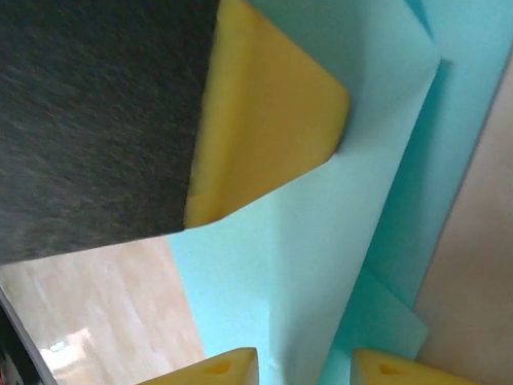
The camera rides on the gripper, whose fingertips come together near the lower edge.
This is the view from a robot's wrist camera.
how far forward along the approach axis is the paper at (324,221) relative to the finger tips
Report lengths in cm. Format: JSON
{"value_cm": 1.8}

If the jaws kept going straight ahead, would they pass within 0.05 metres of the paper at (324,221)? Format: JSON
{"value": true}

